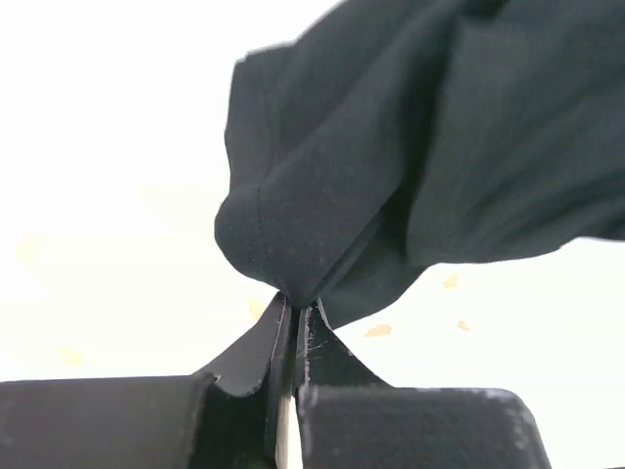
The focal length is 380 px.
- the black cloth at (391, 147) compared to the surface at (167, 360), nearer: The black cloth at (391, 147)
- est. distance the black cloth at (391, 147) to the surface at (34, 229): 7.3 in
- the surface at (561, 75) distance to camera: 6.1 in
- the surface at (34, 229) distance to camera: 7.7 in
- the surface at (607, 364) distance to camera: 11.9 in
